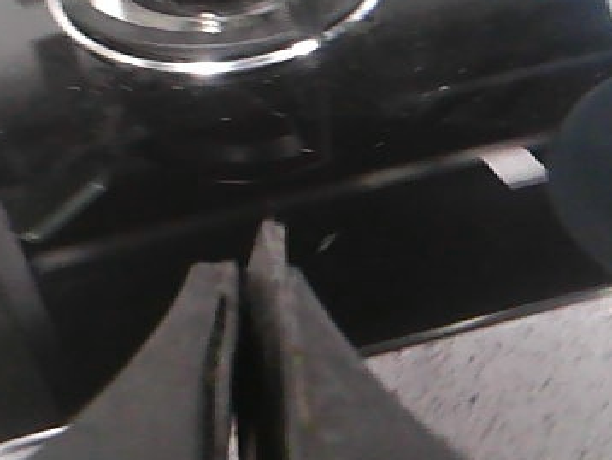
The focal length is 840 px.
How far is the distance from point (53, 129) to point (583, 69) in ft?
0.762

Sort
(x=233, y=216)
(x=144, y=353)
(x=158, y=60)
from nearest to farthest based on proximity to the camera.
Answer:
(x=144, y=353), (x=233, y=216), (x=158, y=60)

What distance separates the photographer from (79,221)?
323 mm

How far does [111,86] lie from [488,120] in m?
0.167

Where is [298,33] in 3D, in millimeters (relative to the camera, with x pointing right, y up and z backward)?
(-3, 89, -373)

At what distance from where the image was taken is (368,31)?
0.393 meters

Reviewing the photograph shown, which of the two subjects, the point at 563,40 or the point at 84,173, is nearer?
the point at 84,173

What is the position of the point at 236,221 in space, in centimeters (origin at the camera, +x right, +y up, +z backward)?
(-2.6, 0.3, -32.0)

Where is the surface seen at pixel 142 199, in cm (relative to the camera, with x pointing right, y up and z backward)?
(-6.5, 1.2, -32.9)

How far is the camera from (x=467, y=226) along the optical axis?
0.313 metres

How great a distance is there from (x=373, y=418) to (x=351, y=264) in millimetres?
223

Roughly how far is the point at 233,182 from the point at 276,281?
0.226 metres

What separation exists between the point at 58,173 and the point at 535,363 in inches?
7.73

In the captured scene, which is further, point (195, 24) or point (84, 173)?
point (195, 24)

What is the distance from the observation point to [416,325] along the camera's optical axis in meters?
0.287

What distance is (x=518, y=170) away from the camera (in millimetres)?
330

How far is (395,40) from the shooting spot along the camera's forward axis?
15.26 inches

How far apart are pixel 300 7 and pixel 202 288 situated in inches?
11.15

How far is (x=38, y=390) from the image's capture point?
276 mm

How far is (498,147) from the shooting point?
0.339m

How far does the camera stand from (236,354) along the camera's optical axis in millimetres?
106

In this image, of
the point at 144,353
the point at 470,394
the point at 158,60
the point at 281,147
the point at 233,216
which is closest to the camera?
the point at 144,353

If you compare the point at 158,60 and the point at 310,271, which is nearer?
the point at 310,271
